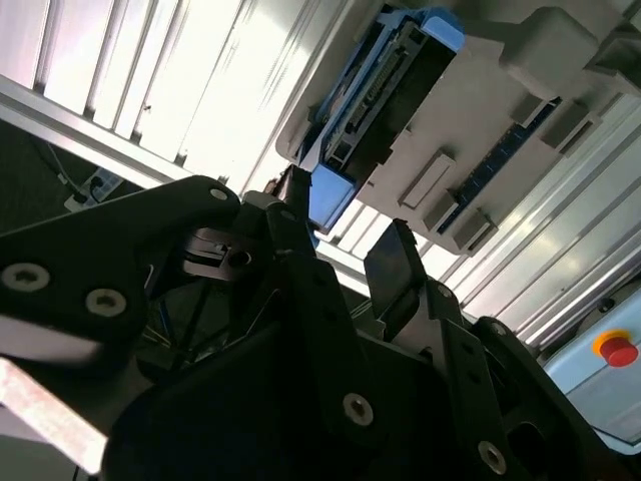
<question>I'd like to know which is nearer the camera: the disk seen at 385,95 or the surface at 312,132.</question>
<answer>Going with the disk seen at 385,95.</answer>
<question>which is deeper the surface at 549,184 or the surface at 388,56</question>
<answer>The surface at 549,184, it's more distant.</answer>
<question>depth from camera for the surface at 578,315</question>
<answer>About 0.430 meters.</answer>
<question>Judge whether the surface at 376,394 lies more than 0.04 meters away from the camera.</question>
<answer>Yes.</answer>
<question>What distance is the surface at 35,248 from the camera at?</question>
<answer>The camera is 0.068 meters from the surface at 35,248.</answer>
